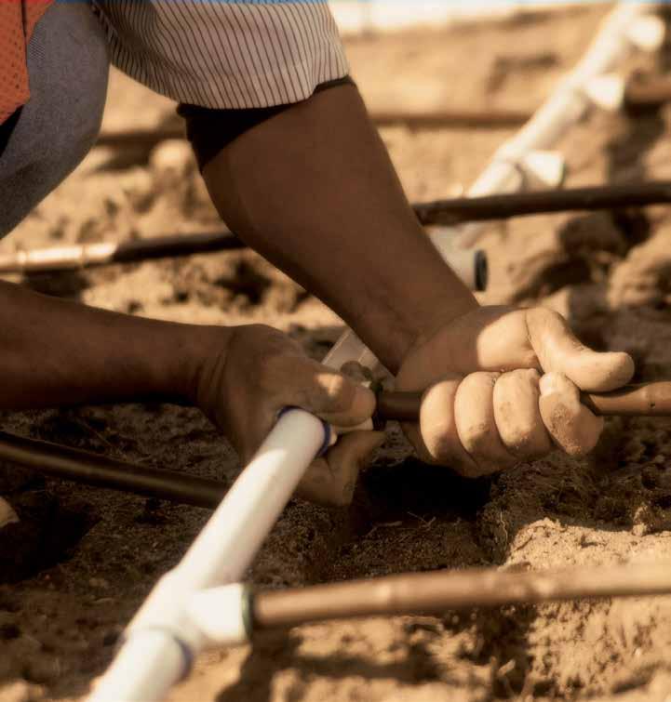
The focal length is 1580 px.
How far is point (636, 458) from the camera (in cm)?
100.4
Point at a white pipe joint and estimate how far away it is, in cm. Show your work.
Pixel: (221, 615)
Edge pixels: (195, 593), (249, 636)
Span in pixels = sqrt((249 - 195)^2 + (636 - 593)^2) = 69 px
Real span: about 3.2 cm
Distance = focal length * real span / span in pixels = 1580 * 3.2 / 69 = 73.3 cm
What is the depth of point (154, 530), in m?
0.931
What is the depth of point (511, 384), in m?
0.880
